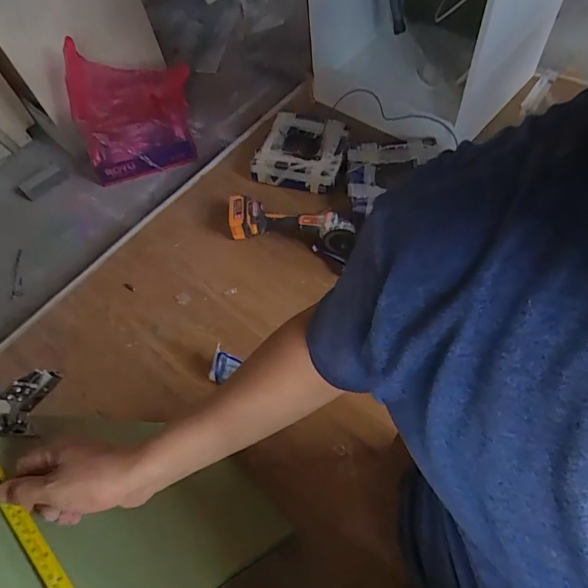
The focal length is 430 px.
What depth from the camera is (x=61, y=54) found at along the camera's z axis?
119.5 centimetres

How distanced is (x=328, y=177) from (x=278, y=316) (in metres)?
0.451

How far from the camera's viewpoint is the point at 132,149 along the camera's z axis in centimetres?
140.9

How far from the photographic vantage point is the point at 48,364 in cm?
105.4

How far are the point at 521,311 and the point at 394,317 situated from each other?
5.9cm

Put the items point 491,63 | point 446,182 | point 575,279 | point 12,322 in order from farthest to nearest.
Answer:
point 12,322 > point 491,63 > point 446,182 > point 575,279

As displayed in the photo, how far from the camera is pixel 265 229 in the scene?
123.0 centimetres

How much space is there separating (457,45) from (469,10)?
8.9 centimetres

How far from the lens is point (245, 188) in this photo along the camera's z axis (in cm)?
132.1

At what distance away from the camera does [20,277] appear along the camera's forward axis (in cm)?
128.4

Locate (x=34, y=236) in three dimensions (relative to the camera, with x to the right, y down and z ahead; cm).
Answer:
(-97.1, -21.5, 161.6)

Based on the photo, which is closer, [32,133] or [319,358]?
[319,358]

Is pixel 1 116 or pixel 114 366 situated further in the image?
pixel 1 116

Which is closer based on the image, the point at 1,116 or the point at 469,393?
the point at 469,393

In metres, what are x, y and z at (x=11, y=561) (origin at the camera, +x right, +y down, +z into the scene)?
(-0.240, 0.226, 0.367)

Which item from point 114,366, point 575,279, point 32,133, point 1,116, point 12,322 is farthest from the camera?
point 32,133

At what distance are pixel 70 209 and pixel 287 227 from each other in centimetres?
82.9

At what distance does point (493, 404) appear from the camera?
7.72 inches

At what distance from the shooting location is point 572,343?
0.167 meters

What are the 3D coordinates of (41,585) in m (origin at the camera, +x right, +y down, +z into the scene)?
(-0.211, 0.243, 0.361)

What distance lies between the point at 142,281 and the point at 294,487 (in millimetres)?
671

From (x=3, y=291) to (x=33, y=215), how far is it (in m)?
0.349

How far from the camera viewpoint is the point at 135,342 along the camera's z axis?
1.070 m
